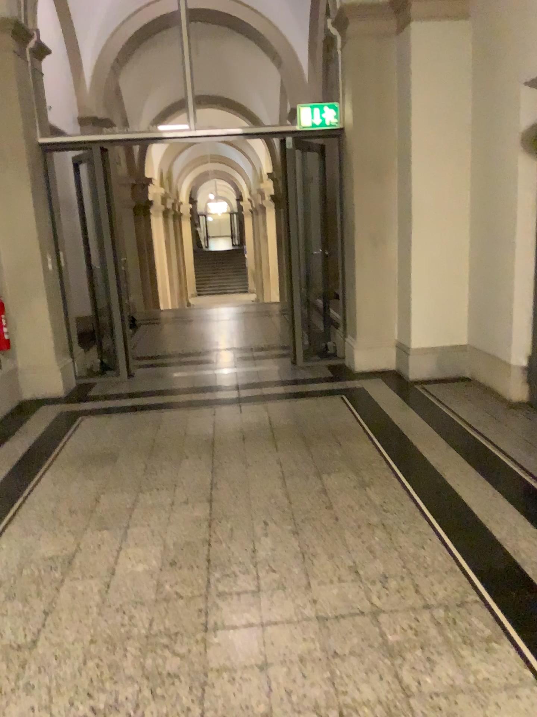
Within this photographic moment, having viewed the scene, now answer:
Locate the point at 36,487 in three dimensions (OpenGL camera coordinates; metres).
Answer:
(-1.33, -0.75, -3.38)

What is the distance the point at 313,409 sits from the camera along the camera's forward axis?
4.52m

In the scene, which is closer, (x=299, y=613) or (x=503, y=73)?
(x=299, y=613)

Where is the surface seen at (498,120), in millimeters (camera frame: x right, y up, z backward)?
(1605, 1657, -4176)

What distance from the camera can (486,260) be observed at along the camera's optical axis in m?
4.48

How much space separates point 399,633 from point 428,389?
2.96 meters

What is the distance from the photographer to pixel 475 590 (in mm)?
2221

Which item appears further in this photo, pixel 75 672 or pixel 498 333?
pixel 498 333

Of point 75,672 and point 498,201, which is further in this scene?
point 498,201

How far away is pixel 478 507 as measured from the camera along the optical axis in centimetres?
283

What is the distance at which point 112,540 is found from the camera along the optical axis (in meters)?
2.73

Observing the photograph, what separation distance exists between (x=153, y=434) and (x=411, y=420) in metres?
1.79

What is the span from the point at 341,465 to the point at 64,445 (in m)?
1.90

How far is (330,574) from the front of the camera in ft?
7.84

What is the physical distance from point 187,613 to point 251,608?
0.78 feet

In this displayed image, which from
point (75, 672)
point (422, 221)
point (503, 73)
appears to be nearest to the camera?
point (75, 672)

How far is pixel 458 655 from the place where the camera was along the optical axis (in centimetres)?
191

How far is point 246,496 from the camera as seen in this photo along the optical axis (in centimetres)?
312

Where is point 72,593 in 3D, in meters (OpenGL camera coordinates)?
(-0.78, -0.94, -2.35)

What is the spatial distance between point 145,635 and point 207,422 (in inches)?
91.0

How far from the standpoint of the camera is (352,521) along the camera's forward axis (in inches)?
110

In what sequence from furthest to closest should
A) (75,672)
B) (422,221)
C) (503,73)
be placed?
(422,221) > (503,73) > (75,672)

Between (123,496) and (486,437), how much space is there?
87.5 inches
